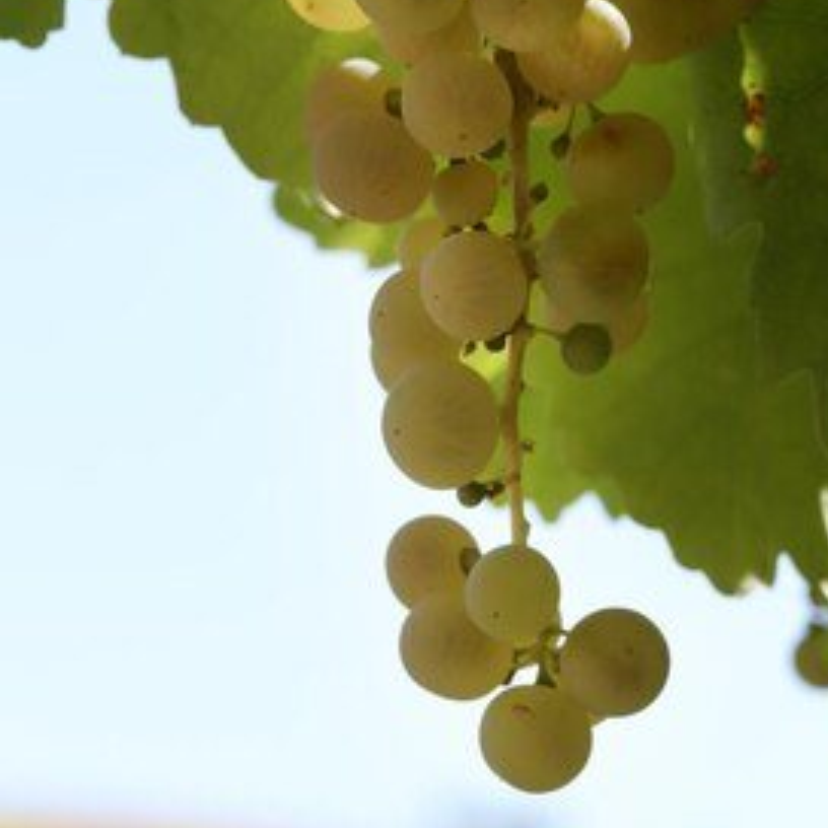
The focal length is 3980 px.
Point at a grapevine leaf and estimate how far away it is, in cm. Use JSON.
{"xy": [689, 403], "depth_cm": 57.5}
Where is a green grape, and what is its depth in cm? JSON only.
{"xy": [442, 424], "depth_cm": 49.9}
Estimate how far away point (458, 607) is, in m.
0.50
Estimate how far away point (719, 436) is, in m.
0.57
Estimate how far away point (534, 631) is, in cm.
49.5
